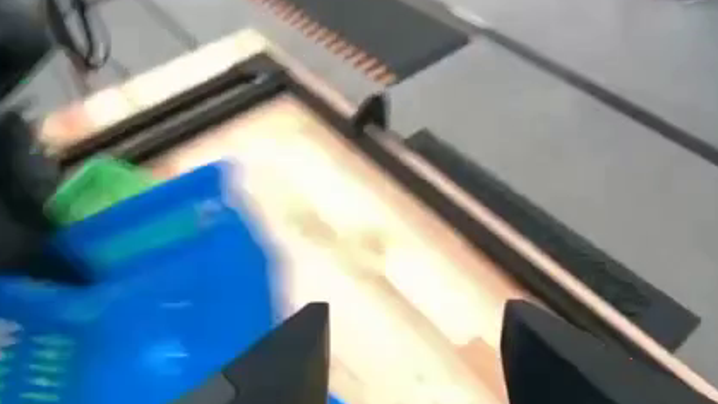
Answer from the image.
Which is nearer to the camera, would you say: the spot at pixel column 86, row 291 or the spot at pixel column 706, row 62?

The spot at pixel column 86, row 291

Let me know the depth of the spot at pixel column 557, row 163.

1.969 m

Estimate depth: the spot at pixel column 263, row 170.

0.692 m

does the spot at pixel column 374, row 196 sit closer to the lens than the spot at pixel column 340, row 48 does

Yes

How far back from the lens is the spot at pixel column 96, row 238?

0.246 m

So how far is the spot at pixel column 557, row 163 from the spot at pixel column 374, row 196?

1.489 m

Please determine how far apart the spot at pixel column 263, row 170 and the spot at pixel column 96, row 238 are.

0.450 m

